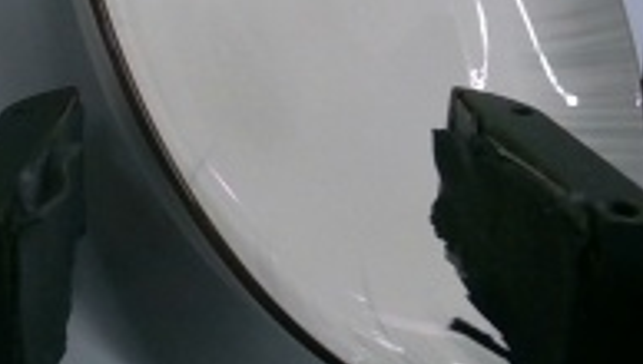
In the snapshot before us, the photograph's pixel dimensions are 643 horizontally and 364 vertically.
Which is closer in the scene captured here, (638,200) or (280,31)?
(638,200)

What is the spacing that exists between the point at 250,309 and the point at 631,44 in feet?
0.479

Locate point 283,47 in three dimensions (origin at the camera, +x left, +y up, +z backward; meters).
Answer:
(0.009, 0.031, -0.164)

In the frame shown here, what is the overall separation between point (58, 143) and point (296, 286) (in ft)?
0.270

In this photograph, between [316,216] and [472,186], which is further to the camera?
[316,216]

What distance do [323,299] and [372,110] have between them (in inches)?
1.96

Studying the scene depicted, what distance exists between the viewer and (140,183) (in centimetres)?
13.2

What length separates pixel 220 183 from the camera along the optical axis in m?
0.145

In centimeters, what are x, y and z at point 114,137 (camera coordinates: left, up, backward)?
(3.8, 0.8, -12.9)

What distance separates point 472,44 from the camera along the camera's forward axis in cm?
21.4

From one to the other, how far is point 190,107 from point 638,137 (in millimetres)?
137

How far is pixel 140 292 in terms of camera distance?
0.423ft

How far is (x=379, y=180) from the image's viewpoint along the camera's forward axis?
0.588 feet

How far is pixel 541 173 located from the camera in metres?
0.083

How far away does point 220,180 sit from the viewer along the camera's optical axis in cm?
14.5

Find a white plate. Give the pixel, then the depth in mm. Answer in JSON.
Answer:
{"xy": [329, 4], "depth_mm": 177}

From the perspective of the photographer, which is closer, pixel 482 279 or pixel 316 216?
pixel 482 279

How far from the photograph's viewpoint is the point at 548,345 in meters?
0.083
